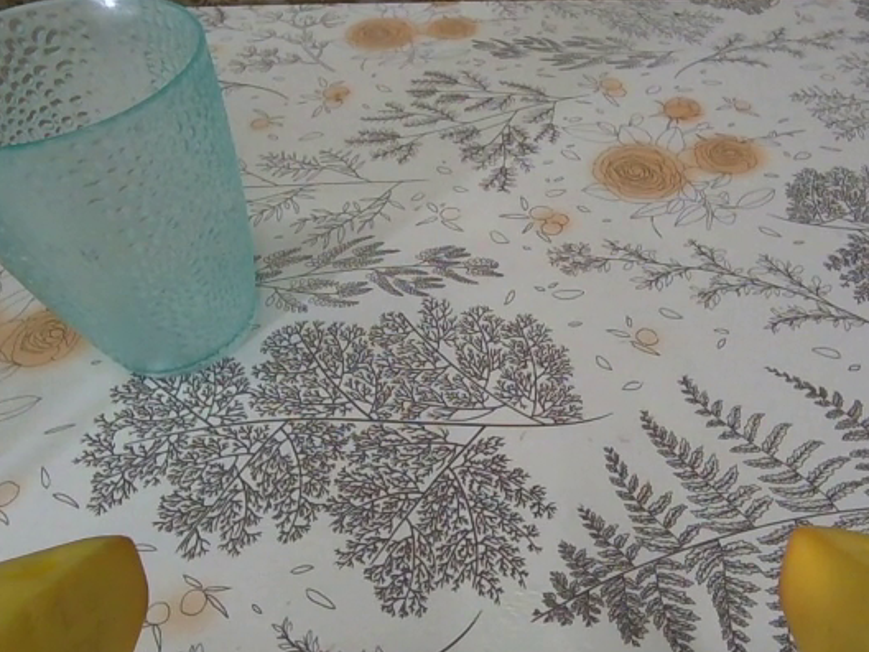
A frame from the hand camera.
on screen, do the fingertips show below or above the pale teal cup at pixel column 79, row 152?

Below.

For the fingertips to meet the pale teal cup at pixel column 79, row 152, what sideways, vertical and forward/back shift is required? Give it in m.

0.081 m to the left, 0.047 m up, 0.070 m forward.

